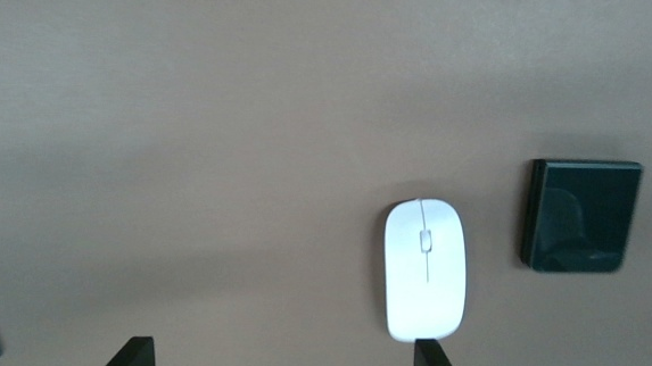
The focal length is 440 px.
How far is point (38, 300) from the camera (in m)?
0.333
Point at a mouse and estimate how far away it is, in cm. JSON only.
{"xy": [426, 268], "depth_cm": 31.0}
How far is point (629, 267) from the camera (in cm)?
34.1
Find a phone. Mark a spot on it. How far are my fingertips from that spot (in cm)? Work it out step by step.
Where the fingertips would meet: at (284, 362), depth ~ 16.4 cm
Phone: at (579, 214), depth ~ 31.7 cm
Forward = object depth - fingertip depth = 31.7 - 16.4 = 15.3 cm
Right of the fingertips ~ 20.4 cm
Down from the fingertips ~ -4.9 cm
Straight-line distance = sqrt(forward**2 + right**2 + down**2) = sqrt(15.3**2 + 20.4**2 + (-4.9)**2) = 26.0 cm
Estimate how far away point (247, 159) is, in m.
0.311
